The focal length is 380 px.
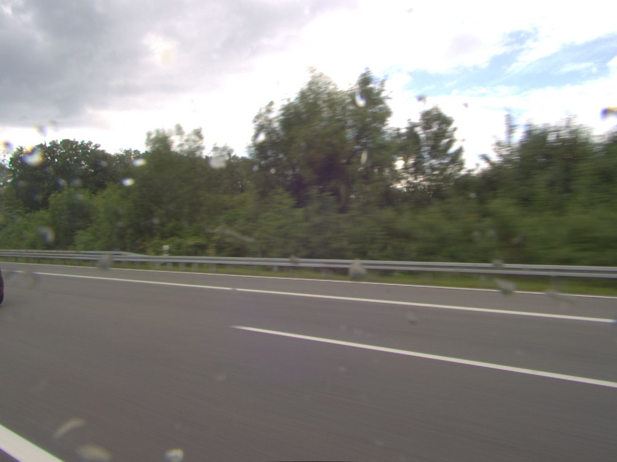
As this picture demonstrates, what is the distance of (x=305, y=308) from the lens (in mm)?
8393

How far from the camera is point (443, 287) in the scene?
12.3 m

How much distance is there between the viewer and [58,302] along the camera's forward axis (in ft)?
29.7

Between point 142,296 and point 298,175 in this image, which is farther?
point 298,175

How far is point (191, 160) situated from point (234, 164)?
9.74ft

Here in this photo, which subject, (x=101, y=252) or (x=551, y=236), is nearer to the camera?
(x=551, y=236)

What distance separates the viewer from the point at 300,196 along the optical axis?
106 feet

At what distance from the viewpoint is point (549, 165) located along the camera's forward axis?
2427 centimetres

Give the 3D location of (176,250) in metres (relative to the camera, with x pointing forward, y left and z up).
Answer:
(23.77, 8.26, -1.18)

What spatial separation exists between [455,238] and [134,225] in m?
21.0

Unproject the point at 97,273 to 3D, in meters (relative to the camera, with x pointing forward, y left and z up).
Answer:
(17.42, 9.70, -1.88)

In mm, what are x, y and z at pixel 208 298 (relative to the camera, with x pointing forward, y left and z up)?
(9844, 2593, -1701)

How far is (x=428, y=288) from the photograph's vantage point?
11894 mm

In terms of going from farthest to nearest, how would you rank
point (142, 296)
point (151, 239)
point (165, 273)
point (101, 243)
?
point (101, 243) > point (151, 239) > point (165, 273) > point (142, 296)

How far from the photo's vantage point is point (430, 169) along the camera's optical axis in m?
30.3

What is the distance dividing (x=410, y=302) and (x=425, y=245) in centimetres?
730

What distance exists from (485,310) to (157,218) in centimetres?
2244

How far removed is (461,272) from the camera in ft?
41.8

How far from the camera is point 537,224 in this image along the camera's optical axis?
1563 centimetres

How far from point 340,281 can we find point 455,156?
20678mm

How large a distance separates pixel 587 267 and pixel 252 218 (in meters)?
17.2

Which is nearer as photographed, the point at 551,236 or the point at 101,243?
the point at 551,236

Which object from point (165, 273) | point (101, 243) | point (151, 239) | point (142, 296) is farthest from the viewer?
point (101, 243)
